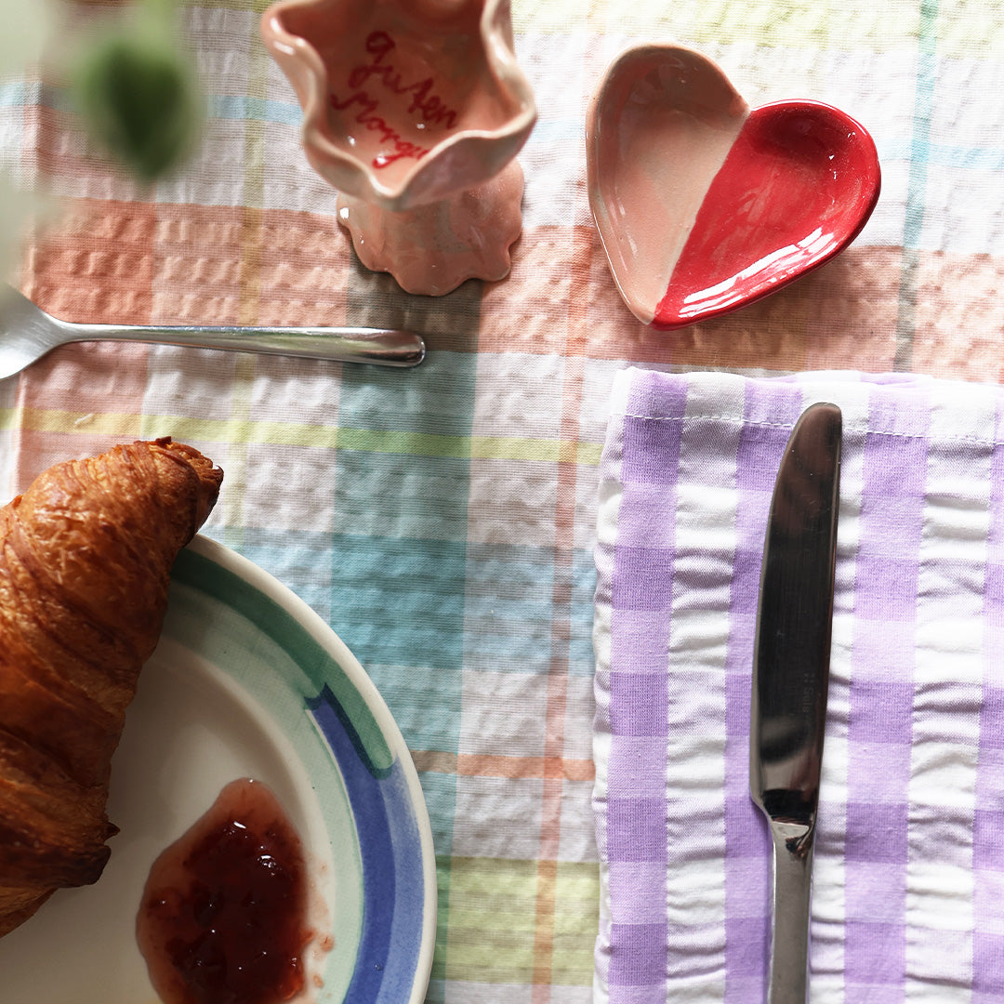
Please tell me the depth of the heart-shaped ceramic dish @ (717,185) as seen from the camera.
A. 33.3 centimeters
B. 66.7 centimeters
A. 33.3 centimeters
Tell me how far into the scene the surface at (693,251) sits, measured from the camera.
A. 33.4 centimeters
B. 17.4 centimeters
A. 33.4 centimeters
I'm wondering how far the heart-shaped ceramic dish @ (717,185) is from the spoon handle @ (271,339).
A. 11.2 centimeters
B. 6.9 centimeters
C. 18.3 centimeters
A. 11.2 centimeters
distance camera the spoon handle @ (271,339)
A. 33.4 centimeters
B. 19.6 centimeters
A. 33.4 centimeters
